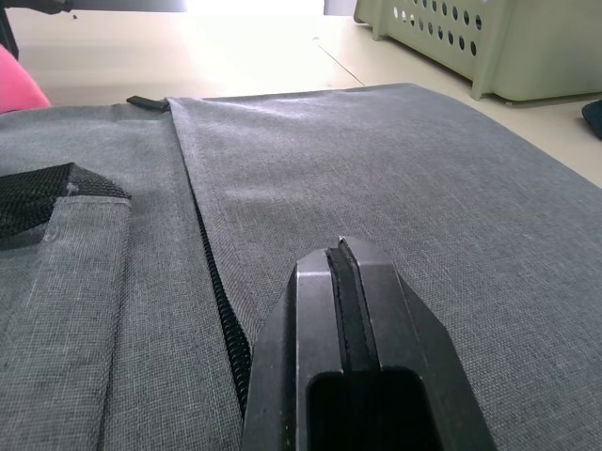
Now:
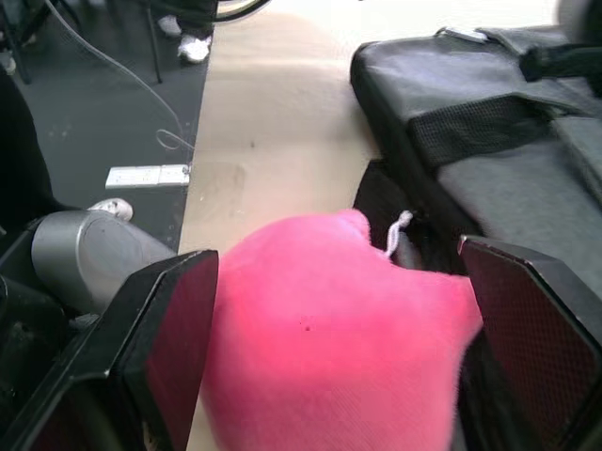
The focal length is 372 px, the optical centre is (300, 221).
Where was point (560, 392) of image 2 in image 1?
on the gripper
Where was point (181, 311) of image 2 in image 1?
on the gripper
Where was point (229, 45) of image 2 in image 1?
out of view
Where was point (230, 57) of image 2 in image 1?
out of view
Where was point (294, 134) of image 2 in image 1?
out of view
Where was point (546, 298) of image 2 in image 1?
on the gripper
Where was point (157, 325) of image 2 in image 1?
on the gripper
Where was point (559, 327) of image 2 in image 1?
on the gripper
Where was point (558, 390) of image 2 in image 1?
on the gripper
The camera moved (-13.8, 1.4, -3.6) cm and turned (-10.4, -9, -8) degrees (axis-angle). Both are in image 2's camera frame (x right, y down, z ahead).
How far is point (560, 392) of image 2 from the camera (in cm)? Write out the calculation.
In image 1: it moves with the camera, so can't triangulate
Depth ≈ 6.1 cm
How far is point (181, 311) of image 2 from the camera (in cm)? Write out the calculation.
In image 1: it moves with the camera, so can't triangulate
Depth ≈ 7.1 cm
